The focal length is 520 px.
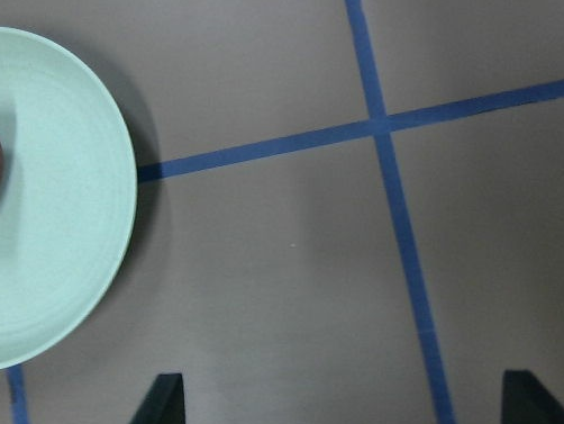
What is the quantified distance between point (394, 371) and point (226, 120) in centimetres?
17.3

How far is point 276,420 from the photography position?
29.3cm

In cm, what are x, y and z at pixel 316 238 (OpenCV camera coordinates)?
(2.0, 1.5, 29.8)

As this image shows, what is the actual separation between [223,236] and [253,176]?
0.040m

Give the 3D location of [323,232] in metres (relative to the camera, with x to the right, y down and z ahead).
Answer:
(0.024, 0.012, 0.298)

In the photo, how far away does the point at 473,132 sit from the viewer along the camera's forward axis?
0.952ft

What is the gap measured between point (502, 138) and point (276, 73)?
0.136m

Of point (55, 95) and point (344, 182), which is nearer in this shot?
point (344, 182)

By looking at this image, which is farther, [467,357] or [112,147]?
[112,147]

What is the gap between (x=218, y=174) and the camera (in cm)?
30.9

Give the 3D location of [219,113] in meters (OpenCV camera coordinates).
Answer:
(-0.037, -0.059, 0.312)

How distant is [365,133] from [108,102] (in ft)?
0.482

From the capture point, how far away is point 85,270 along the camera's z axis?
0.999 ft

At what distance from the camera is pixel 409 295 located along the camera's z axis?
28.8 cm

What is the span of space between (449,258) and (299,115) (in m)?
0.119

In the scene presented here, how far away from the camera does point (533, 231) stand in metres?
0.282

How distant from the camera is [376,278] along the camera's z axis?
0.291m

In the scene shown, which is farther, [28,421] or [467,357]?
[28,421]

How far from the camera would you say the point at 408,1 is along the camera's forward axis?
0.302 meters

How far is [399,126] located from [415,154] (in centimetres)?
1.9

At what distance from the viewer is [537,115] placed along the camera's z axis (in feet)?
0.938
